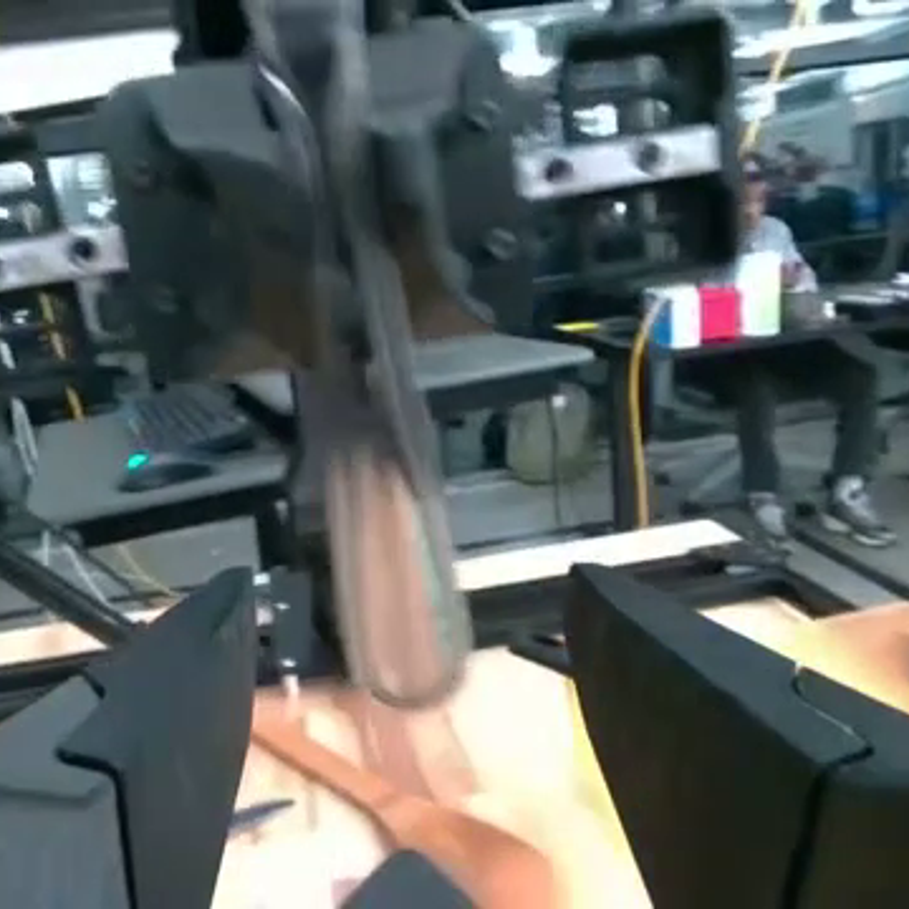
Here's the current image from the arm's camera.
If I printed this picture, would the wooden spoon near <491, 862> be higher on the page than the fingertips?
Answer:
no
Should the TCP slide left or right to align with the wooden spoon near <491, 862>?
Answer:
right
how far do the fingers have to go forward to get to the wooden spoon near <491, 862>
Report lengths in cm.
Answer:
24.5
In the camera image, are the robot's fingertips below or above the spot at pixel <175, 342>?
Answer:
below
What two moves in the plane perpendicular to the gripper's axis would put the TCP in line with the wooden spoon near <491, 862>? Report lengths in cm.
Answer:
right by 6.5, then down by 31.3
